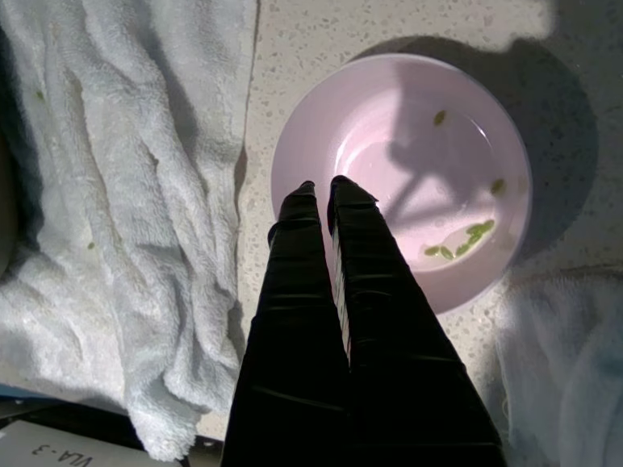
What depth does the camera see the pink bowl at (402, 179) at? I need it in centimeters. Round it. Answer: about 28cm
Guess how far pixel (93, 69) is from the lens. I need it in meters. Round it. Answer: about 0.30m
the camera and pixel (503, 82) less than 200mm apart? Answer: no
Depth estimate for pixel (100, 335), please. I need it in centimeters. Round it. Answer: about 39cm
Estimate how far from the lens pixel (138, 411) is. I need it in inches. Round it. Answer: about 12in
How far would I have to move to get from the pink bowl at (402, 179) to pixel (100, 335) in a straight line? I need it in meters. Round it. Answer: about 0.26m
